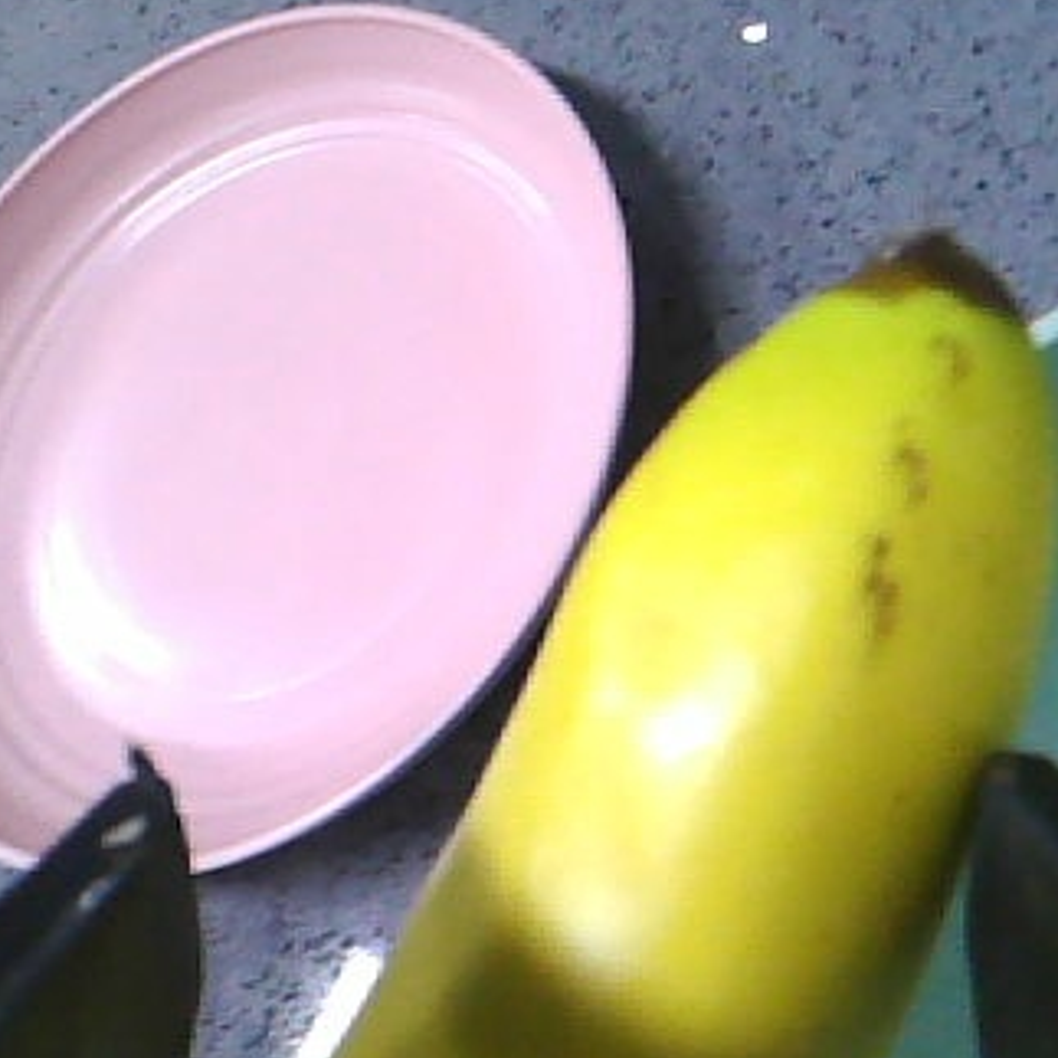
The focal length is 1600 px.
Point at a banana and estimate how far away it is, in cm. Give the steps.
Pixel: (614, 1056)
Opposite edges: (513, 721), (928, 950)
Span in the image = √((928 − 513)² + (950 − 721)²) = 474 px
Actual span ≈ 3.4 cm
Distance = focal length × actual span ÷ span in the image = 1600 × 3.4 ÷ 474 = 11.5 cm
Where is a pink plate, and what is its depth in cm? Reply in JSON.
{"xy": [244, 430], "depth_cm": 36.7}
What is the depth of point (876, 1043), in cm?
11.5
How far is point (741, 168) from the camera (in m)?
0.341
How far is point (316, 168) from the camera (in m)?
0.384
